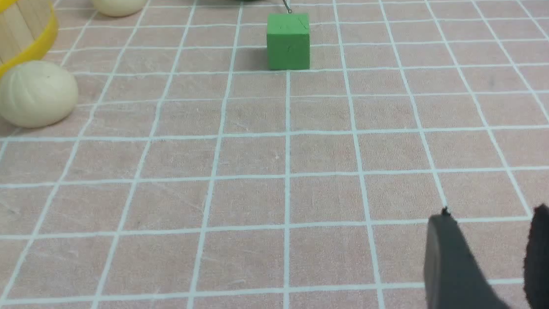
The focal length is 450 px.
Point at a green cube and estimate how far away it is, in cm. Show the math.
Pixel: (288, 25)
Edges: (288, 14), (288, 69)
Size in the image = 69 − 14 = 55 px
Real size ≈ 4.6 cm
Depth = focal length × real size ÷ size in the image = 450 × 4.6 ÷ 55 = 37.6 cm
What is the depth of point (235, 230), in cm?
26.0
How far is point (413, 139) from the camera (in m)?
0.315
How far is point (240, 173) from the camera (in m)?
0.293
